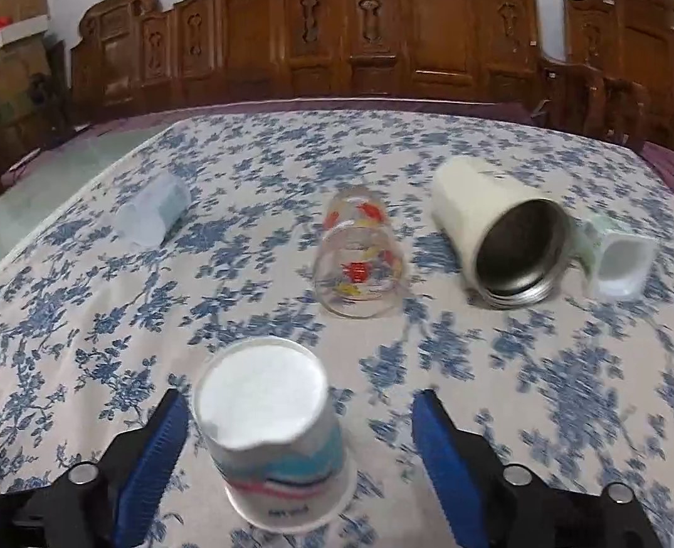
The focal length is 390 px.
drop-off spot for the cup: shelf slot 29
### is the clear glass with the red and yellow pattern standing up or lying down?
lying on its side

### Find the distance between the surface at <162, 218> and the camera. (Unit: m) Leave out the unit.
0.367

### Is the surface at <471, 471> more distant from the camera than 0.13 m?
no

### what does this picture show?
a gripper is reaching toward an upside-down cup on a table with a blue floral cloth, with several other cups and containers lying around it.

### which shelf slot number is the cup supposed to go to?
the cup should go to shelf slot 29.

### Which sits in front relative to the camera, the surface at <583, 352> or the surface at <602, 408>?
surface at <602, 408>

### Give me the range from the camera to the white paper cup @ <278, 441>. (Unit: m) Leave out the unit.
0.121

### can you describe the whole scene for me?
a table or flat surface is covered with a pale cloth printed with blue flowers, and a few cups and containers are lying on their sides on it. two dark gripper fingers with blue pads sit on either side of a white cup at the front. carved brown wooden furniture runs along the back.

